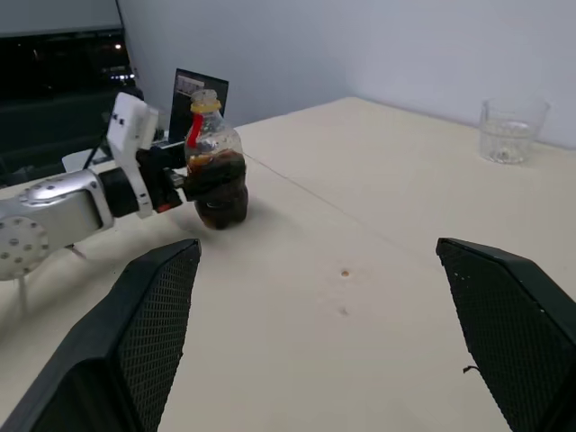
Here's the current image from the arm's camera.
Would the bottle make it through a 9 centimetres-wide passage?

Yes.

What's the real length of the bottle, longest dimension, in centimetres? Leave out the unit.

14.6

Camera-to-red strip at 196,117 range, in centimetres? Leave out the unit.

35.7

